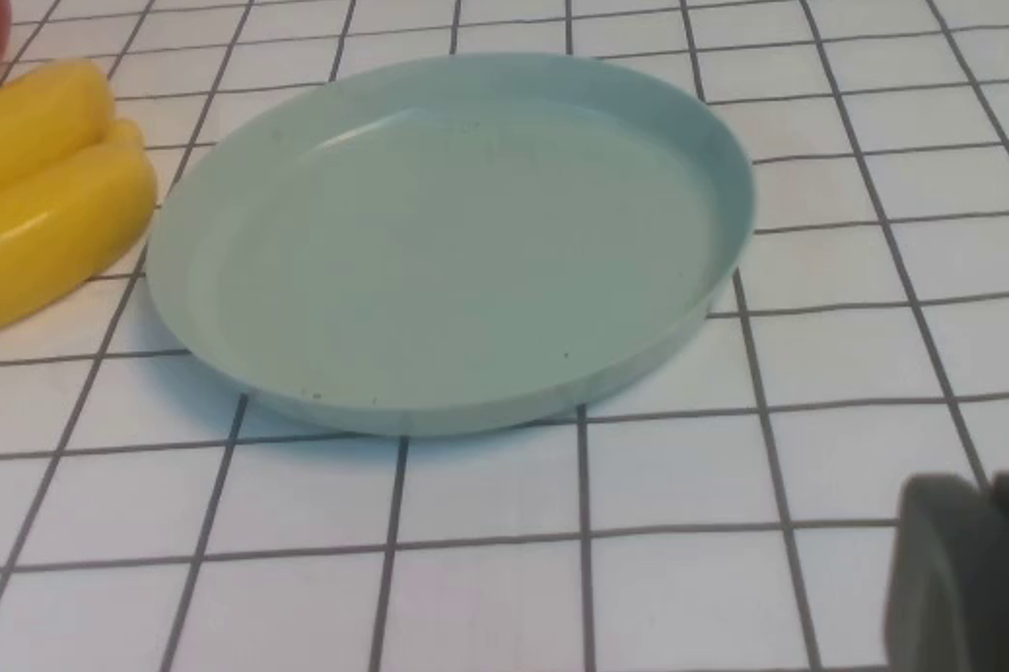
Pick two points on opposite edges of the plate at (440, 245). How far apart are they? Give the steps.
Actual size ≈ 18.7 cm
Edge pixels: (151, 288), (751, 202)
Size in pixels = √((751 - 151)² + (288 - 202)²) = 606 px
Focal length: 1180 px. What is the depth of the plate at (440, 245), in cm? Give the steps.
Depth = focal length × actual size / size in pixels = 1180 × 18.7 / 606 = 36.4 cm
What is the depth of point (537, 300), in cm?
35.9
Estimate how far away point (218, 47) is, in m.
0.526
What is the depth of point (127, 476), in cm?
32.3
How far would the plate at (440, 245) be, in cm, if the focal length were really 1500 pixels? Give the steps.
Depth = focal length × actual size / size in pixels = 1500 × 18.7 / 606 = 46.3 cm
